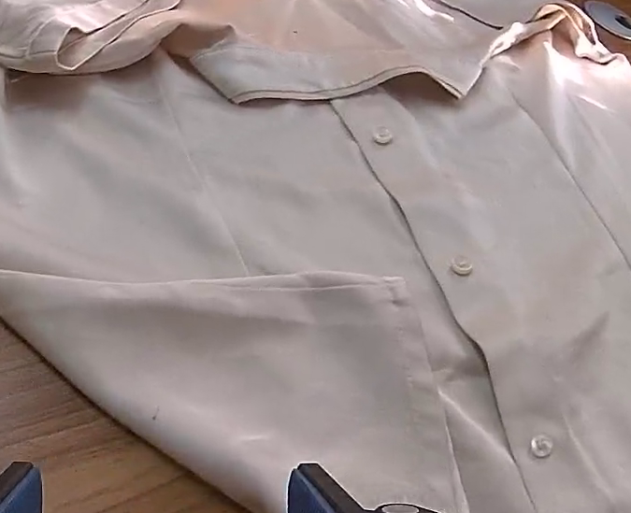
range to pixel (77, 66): 358 mm.
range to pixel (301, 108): 398 mm.
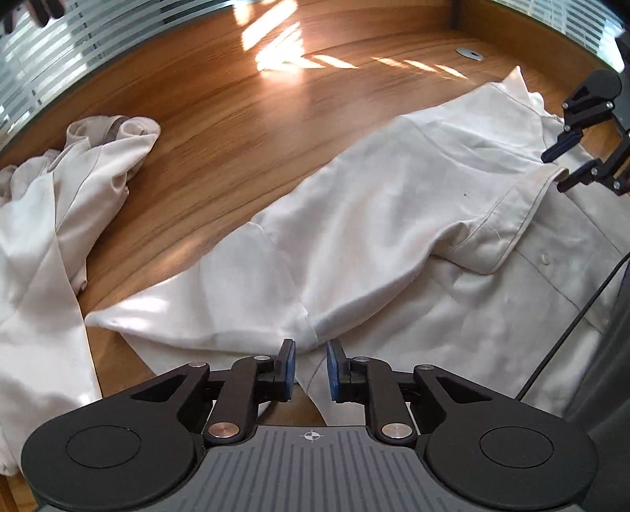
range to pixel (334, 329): 185 mm.
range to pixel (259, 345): 181 mm.
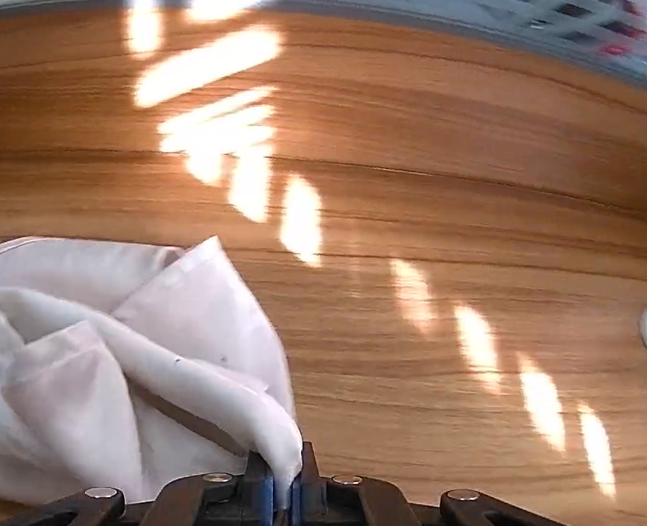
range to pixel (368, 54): 369 mm.
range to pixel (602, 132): 410 mm.
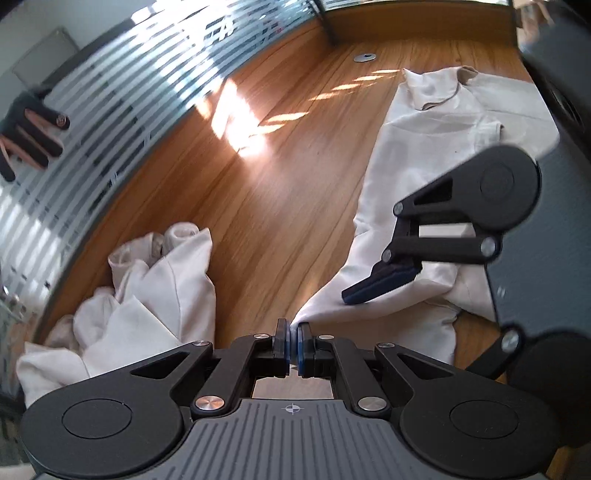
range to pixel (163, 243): 360 mm.
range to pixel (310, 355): 101 mm.
